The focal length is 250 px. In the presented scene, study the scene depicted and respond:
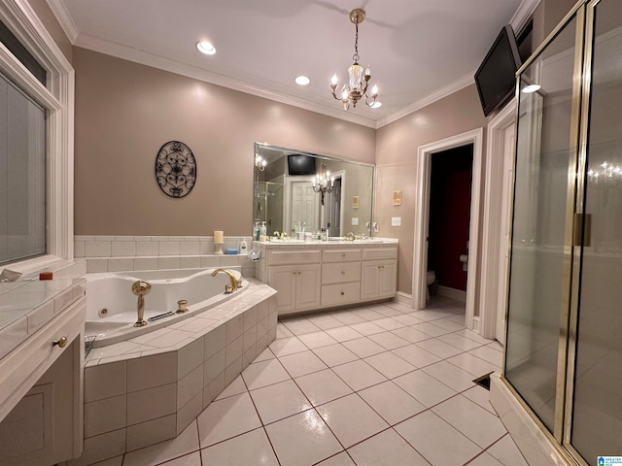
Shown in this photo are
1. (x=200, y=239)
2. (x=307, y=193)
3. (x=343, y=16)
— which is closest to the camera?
(x=343, y=16)

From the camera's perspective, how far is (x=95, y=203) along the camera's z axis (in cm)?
237

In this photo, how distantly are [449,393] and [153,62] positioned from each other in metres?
3.80

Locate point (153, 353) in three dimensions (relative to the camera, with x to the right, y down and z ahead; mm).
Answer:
(-746, 571, 1189)

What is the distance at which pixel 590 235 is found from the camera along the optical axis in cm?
102

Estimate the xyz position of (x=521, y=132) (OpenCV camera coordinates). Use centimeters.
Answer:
(131, -63, 157)

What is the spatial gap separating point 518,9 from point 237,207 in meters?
2.98

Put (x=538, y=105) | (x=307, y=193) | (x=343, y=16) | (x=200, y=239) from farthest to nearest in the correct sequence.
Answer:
1. (x=307, y=193)
2. (x=200, y=239)
3. (x=343, y=16)
4. (x=538, y=105)

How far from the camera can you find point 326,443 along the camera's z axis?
1.23m

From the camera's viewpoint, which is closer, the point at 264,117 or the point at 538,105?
the point at 538,105

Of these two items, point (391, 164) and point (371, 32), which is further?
point (391, 164)

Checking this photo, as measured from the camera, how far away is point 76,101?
89.0 inches

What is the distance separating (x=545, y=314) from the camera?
4.31 ft

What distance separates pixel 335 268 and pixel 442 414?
176cm

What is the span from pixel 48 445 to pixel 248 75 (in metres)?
3.17

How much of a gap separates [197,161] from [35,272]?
1.62 meters

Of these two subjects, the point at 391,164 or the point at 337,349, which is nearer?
the point at 337,349

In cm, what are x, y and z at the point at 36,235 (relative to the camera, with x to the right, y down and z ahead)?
(-213, 2, 195)

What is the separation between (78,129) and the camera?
2.27 meters

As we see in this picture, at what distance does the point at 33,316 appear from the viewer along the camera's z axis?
0.63 metres

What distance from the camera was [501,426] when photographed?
1368mm

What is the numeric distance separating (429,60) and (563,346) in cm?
259

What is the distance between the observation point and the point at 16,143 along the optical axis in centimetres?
173
